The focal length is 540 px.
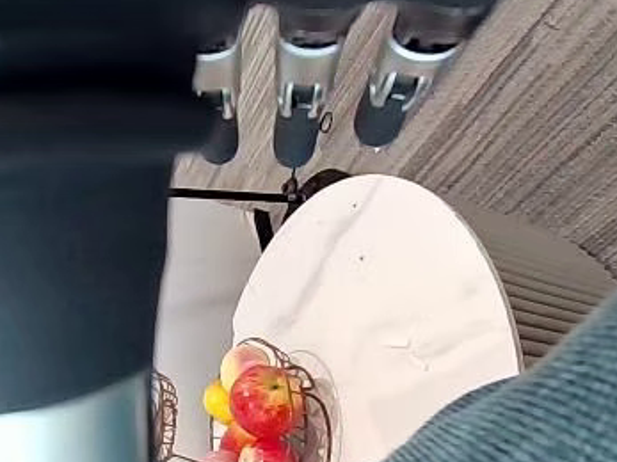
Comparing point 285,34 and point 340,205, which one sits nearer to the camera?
point 285,34

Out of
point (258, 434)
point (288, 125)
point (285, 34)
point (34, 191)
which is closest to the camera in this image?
point (34, 191)

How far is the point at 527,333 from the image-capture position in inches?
20.63

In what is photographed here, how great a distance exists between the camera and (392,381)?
532mm

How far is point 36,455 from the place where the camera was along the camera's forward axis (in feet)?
0.182

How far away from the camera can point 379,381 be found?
0.546 metres

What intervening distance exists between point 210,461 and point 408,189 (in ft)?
1.264

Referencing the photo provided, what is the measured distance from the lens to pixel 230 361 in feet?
2.180

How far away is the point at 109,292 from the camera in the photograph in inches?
2.30

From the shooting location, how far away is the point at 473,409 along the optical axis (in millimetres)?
98

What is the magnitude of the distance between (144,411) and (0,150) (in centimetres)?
3.8

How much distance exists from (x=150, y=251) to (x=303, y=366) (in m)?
0.617

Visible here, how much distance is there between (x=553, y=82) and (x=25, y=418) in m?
0.892

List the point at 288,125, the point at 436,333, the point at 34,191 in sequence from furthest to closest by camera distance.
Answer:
the point at 436,333 → the point at 288,125 → the point at 34,191

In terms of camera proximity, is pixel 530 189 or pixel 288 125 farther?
pixel 530 189

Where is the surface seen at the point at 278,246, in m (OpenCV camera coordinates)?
(-0.045, 0.022, 0.785)

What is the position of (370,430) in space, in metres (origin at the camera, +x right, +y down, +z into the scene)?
(0.062, 0.201, 0.539)

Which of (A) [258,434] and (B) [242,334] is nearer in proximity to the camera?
(A) [258,434]

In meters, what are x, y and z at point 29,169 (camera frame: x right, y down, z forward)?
(-0.027, -0.006, 0.049)

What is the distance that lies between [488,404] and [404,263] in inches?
18.67

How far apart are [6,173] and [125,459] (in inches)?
1.49

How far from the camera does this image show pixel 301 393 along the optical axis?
64.3cm

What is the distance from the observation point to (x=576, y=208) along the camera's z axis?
0.755 m
